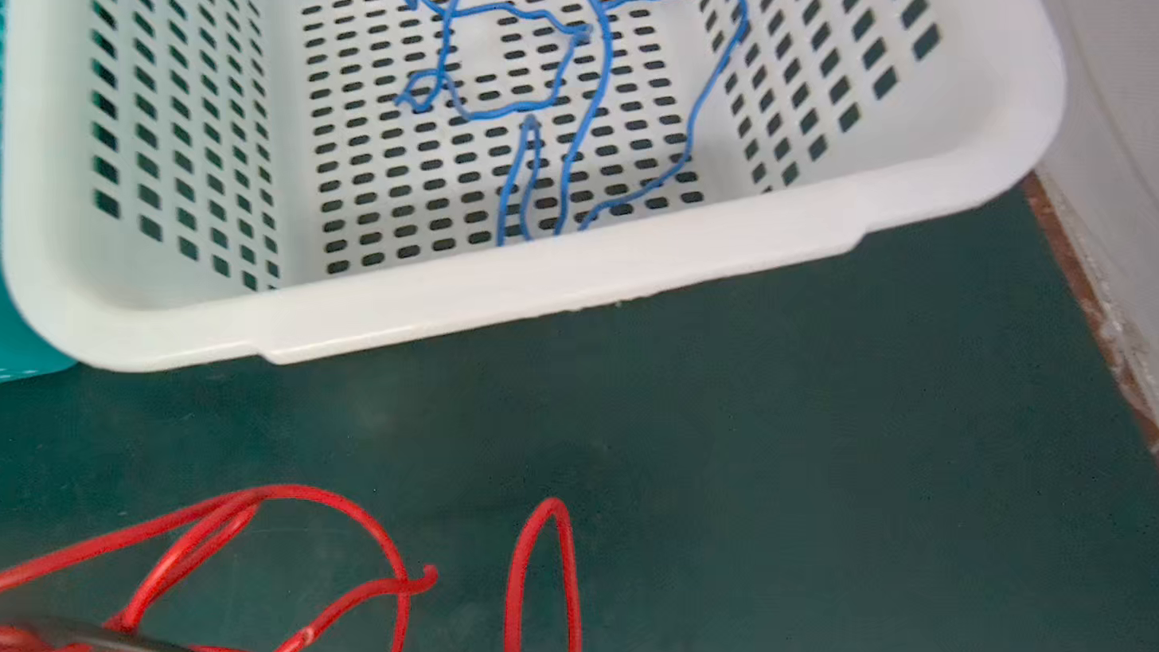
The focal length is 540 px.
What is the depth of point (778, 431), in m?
0.215
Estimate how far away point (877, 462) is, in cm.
21.1
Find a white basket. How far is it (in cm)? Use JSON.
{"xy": [222, 52], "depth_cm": 21.5}
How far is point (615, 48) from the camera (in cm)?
25.5
